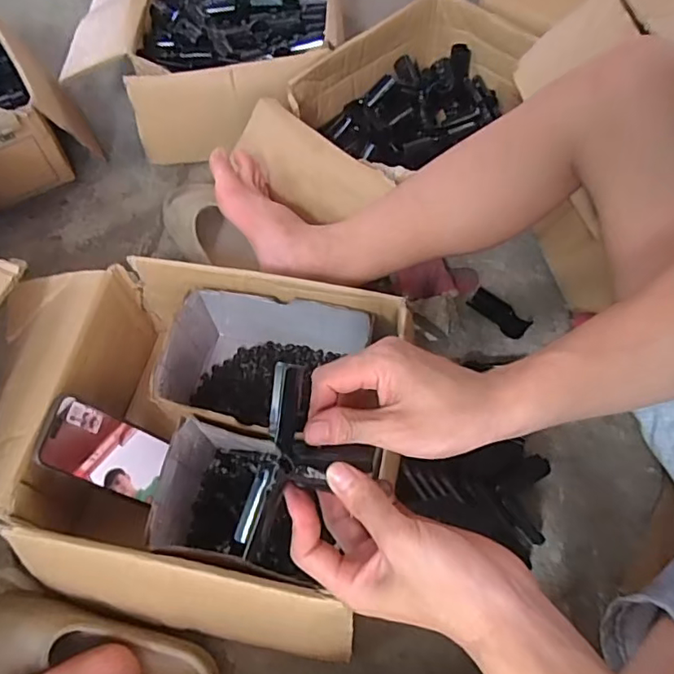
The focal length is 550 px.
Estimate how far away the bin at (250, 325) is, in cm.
60.2
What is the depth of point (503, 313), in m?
0.70
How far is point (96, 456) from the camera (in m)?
0.54
